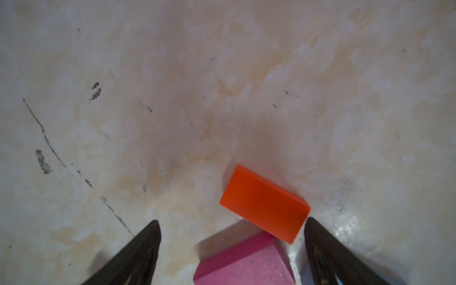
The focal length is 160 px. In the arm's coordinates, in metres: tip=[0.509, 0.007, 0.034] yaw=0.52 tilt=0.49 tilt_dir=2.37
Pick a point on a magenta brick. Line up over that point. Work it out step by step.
Magenta brick: at (244, 267)
Spot straight below the gripper: (234, 215)
Offset right in the image ≈ 0.009 m
Offset up in the image ≈ -0.025 m
Image right, in the arm's axes = (cos(yaw), sin(yaw)) = (cos(0.52), sin(0.52)) = (0.868, 0.497)
Image up, in the arm's axes = (-sin(yaw), cos(yaw)) = (-0.497, 0.868)
Move = offset right · image right + offset up · image up = 0.009 · (0.868, 0.497) + (-0.025) · (-0.497, 0.868) = (0.020, -0.017) m
Goal = tip + move = (0.509, 0.007) + (0.020, -0.017) = (0.529, -0.010) m
Distance to move = √(0.020² + (-0.017)²) = 0.026 m
Lined up before the move (within 0.02 m)? 0.026 ≥ 0.02, so no
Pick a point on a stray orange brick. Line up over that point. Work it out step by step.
Stray orange brick: at (264, 203)
Spot straight below the gripper: (234, 215)
Offset right in the image ≈ 0.021 m
Offset up in the image ≈ 0.013 m
Image right, in the arm's axes = (cos(yaw), sin(yaw)) = (cos(0.52), sin(0.52)) = (0.868, 0.497)
Image up, in the arm's axes = (-sin(yaw), cos(yaw)) = (-0.497, 0.868)
Move = offset right · image right + offset up · image up = 0.021 · (0.868, 0.497) + 0.013 · (-0.497, 0.868) = (0.012, 0.022) m
Goal = tip + move = (0.509, 0.007) + (0.012, 0.022) = (0.521, 0.029) m
Distance to move = √(0.012² + 0.022²) = 0.025 m
Lined up before the move (within 0.02 m)? 0.025 ≥ 0.02, so no
